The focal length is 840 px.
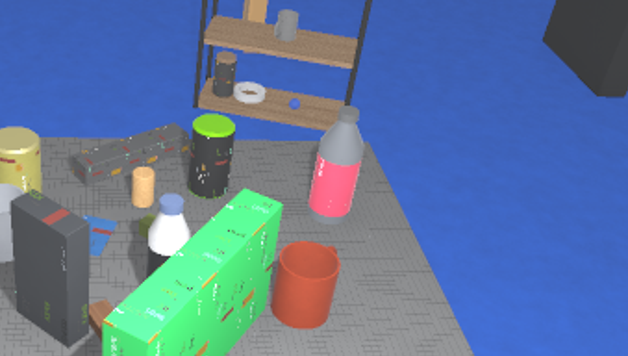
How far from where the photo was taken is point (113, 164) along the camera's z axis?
131.6cm

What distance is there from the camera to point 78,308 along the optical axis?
0.991 metres

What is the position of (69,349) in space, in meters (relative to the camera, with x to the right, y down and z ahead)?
(-0.305, 0.213, 1.006)

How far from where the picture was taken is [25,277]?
0.996 m

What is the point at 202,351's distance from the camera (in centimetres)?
96.0

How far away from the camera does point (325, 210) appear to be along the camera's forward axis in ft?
4.275

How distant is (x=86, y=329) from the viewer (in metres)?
1.024

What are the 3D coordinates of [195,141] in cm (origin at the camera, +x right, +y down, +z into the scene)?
(-18.3, -5.5, 127.1)

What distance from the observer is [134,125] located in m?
2.748

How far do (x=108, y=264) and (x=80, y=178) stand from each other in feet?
0.687

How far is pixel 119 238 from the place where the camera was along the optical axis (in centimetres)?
120.3

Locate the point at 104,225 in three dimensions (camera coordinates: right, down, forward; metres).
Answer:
(-0.313, 0.070, 1.221)

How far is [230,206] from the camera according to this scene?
101.2 centimetres
